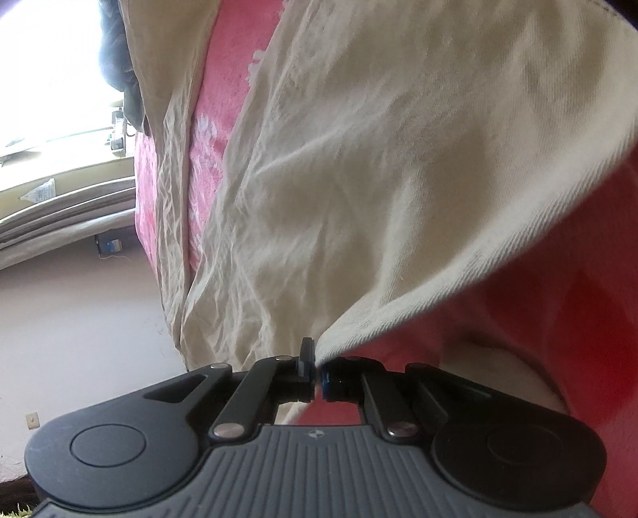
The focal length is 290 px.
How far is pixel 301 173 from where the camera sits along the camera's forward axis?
6.06 inches

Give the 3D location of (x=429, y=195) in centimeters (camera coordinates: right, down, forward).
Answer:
(4.2, -2.9, 10.3)

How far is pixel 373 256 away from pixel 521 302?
2.77 inches

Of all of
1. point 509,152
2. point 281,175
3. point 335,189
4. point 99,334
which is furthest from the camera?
point 99,334

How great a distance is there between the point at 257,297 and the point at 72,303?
1866 millimetres

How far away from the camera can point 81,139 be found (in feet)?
6.016

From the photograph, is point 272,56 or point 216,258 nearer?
point 272,56

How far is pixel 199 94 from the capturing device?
0.850ft

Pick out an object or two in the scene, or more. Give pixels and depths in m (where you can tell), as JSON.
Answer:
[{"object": "crumpled trouser leg", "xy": [359, 179], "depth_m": 0.127}, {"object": "blanket", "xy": [558, 299]}]

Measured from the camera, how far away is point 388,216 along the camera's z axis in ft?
0.403

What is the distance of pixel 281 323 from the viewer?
214 mm

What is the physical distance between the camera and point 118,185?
1599 millimetres

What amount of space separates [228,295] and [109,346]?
5.009ft

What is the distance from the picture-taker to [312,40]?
12.0 centimetres

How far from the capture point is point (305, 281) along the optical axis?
17.8cm

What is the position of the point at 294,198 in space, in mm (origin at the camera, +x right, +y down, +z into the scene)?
(-13, -42, 165)

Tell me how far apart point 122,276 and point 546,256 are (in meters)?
2.052

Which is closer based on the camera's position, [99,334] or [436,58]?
[436,58]
